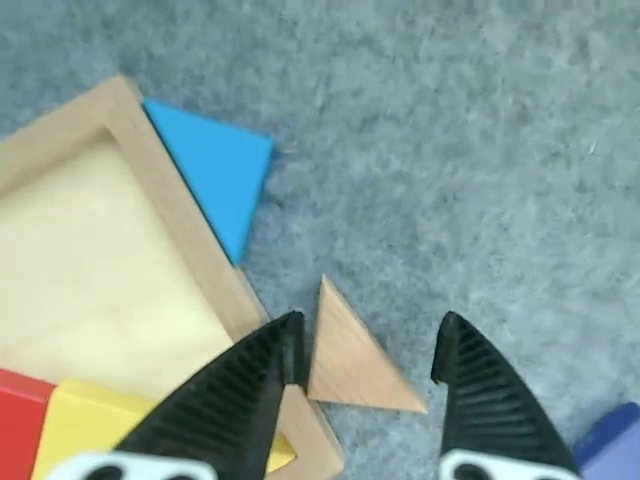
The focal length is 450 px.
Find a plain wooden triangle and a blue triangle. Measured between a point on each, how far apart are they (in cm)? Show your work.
Plain wooden triangle: pixel (350, 360), depth ≈ 12.6 cm
Blue triangle: pixel (215, 170), depth ≈ 11.8 cm
Offset in the image plane ≈ 6.3 cm
Depth offset = 12.6 - 11.8 = 0.8 cm
Total distance = sqrt(offset in the image plane^2 + depth offset^2) = sqrt(6.3^2 + 0.8^2) = 6.4 cm
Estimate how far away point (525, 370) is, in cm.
13.5
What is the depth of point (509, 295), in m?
0.132
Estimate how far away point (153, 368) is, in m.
0.133
